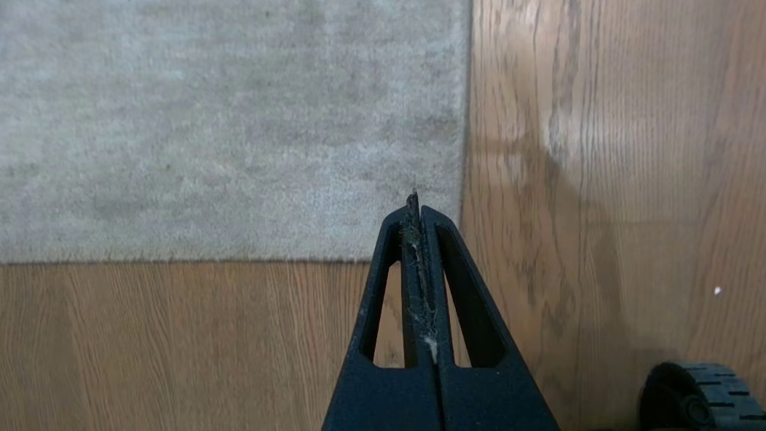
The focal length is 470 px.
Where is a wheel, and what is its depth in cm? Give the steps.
Pixel: (697, 397)
Opposite edges: (641, 396), (751, 396)
Span in pixels = 751 − 641 = 110 px
Real span ≈ 11.4 cm
Distance from the camera = focal length × real span ÷ span in pixels = 470 × 11.4 ÷ 110 = 48.7 cm
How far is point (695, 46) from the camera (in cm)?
51.0
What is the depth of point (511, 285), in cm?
57.2
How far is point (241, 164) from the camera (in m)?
0.545
